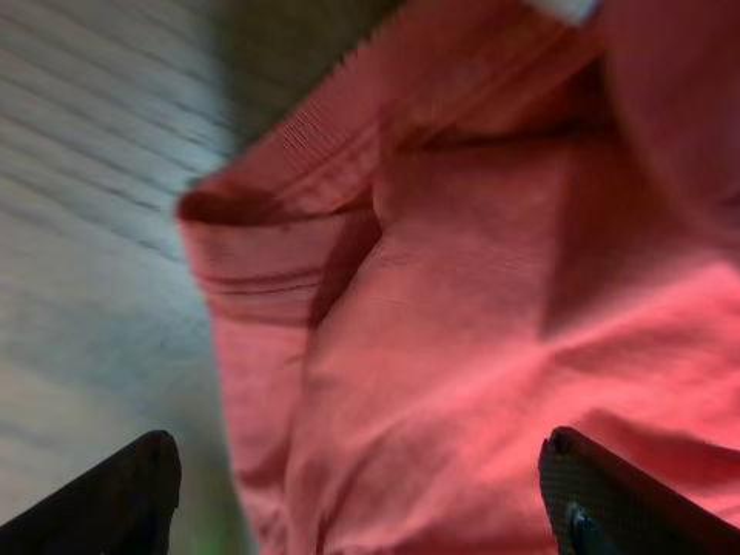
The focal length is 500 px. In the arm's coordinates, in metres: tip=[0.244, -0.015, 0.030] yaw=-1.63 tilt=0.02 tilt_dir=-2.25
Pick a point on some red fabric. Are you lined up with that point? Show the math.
Red fabric: at (520, 247)
Spot straight below the gripper: (355, 378)
Gap right in the picture ≈ 0.033 m
Gap up in the picture ≈ 0.033 m
Picture right, in the arm's axes = (cos(yaw), sin(yaw)) = (cos(-1.63), sin(-1.63)) = (-0.059, -0.998)
Picture up, in the arm's axes = (-sin(yaw), cos(yaw)) = (0.998, -0.059)
Move = gap right * picture right + gap up * picture up = 0.033 * (-0.059, -0.998) + 0.033 * (0.998, -0.059) = (0.031, -0.035) m
Goal = tip + move = (0.244, -0.015) + (0.031, -0.035) = (0.275, -0.050) m
Length of the move = sqrt(0.031^2 + (-0.035)^2) = 0.047 m
Lined up (within 0.02 m)? 0.047 >= 0.02, so no
